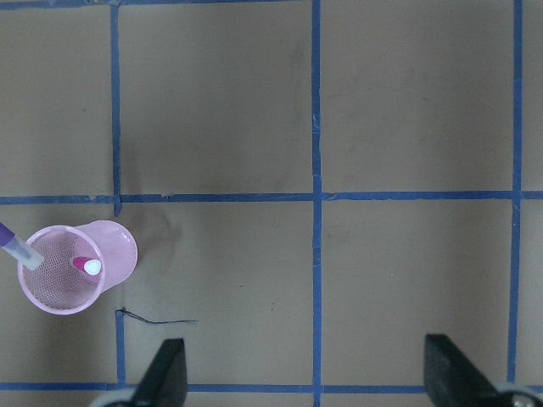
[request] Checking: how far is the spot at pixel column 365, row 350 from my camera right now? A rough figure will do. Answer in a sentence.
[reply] The camera is 0.49 meters from the spot at pixel column 365, row 350.
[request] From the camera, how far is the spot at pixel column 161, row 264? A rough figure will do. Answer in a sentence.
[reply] The depth is 0.49 meters.
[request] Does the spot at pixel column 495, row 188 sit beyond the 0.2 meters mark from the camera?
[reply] Yes
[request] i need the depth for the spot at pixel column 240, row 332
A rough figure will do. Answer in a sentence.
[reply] The depth is 0.49 meters.
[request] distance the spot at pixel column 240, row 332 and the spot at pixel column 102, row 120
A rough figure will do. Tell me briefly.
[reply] roughly 0.31 meters
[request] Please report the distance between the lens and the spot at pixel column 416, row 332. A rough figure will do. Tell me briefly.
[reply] 0.48 meters.
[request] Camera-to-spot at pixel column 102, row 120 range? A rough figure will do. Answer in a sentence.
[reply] The depth is 0.48 meters.
